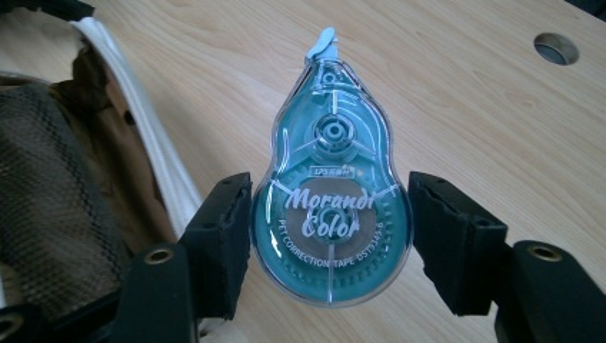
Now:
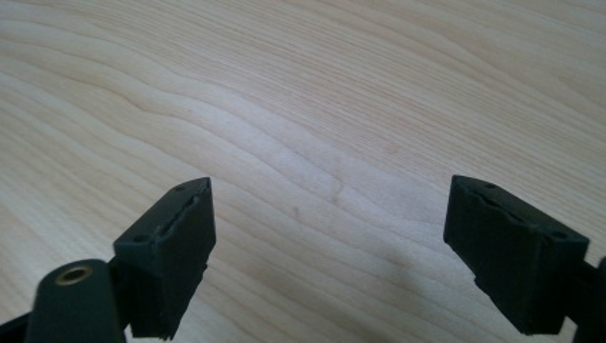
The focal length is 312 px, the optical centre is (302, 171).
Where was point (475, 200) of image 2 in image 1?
on the gripper
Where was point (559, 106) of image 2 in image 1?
out of view
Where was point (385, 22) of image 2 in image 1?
[528, 171]
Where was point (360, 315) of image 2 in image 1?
out of view
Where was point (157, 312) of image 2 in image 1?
on the gripper
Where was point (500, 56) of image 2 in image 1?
[602, 216]
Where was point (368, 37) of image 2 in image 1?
[517, 181]
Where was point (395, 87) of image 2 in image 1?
[532, 224]
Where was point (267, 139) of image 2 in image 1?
hidden
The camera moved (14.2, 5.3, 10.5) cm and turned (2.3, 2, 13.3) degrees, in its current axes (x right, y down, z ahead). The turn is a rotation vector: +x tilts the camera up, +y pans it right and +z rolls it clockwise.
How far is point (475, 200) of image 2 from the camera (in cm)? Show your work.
Match in image 1: it moves with the camera, so can't triangulate
Estimated depth ~ 8.1 cm
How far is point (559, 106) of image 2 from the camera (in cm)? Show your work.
Match in image 1: out of view, so can't triangulate
Estimated depth ~ 15.3 cm
